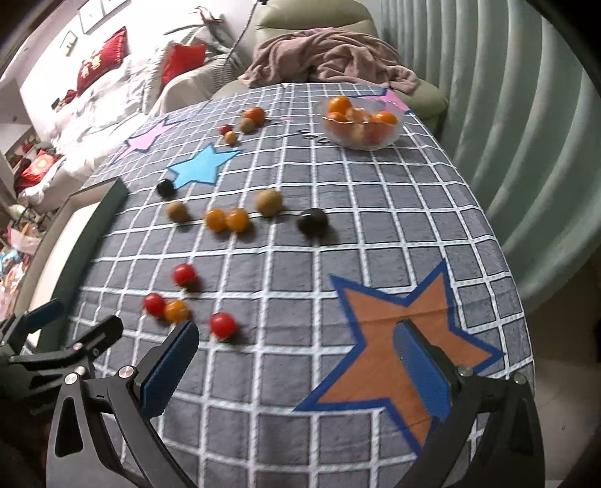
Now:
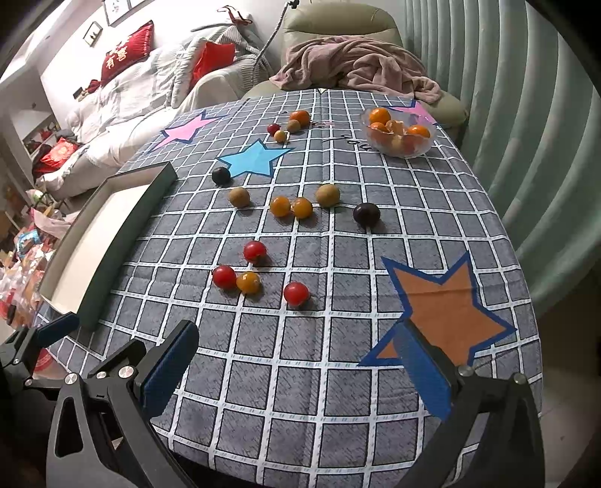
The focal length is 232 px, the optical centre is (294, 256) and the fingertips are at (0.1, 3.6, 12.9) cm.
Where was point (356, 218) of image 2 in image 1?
[299, 228]
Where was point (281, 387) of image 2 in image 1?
[212, 427]
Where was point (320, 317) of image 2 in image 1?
[251, 352]
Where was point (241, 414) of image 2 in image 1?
[177, 450]
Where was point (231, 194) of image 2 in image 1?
[169, 209]
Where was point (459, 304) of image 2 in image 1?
[431, 330]
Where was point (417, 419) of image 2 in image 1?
[370, 470]
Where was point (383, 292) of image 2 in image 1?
[329, 321]
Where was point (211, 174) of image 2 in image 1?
[157, 187]
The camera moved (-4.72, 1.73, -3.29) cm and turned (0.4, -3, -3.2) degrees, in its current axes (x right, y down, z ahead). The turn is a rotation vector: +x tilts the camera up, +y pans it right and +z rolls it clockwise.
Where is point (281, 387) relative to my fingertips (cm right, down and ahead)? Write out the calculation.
In image 1: (212, 427)
Lens distortion: too large to triangulate
Estimated depth: about 15.5 cm
Right of the camera: about -1.0 cm
Down from the camera: about 9.9 cm
Offset = (right, down, depth) - fingertips = (-1.0, 9.9, 15.5) - (0.1, 3.6, 12.9) = (-1.1, 6.3, 2.6) cm
Would the fingertips close on that exact spot? no
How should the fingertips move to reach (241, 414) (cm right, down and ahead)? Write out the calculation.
In image 1: (177, 450)
Lens distortion: too large to triangulate
Estimated depth: about 14.5 cm
Right of the camera: about -4.1 cm
Down from the camera: about 12.1 cm
Offset = (right, down, depth) - fingertips = (-4.1, 12.1, 14.5) - (0.1, 3.6, 12.9) = (-4.2, 8.5, 1.6) cm
Would the fingertips close on that exact spot? no
